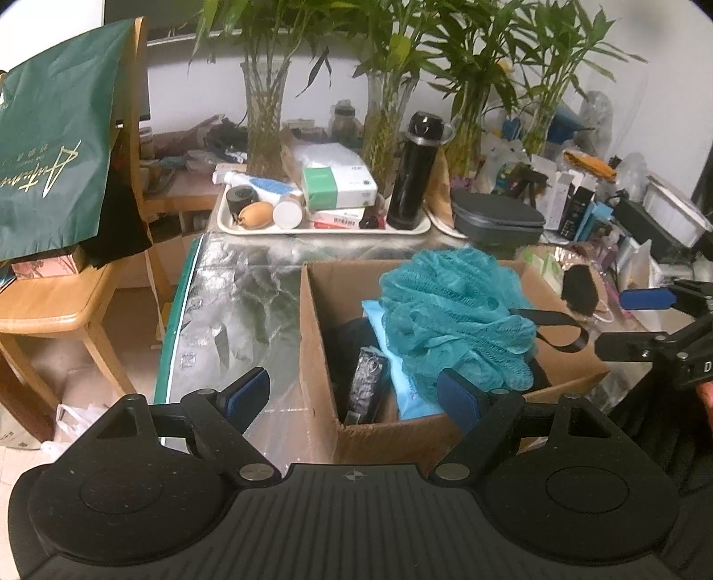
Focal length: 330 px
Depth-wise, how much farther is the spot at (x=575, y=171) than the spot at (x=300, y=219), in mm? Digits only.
191

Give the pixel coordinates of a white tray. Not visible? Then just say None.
(x=422, y=228)

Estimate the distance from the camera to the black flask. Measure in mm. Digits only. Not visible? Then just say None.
584

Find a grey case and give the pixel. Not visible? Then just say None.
(x=498, y=219)

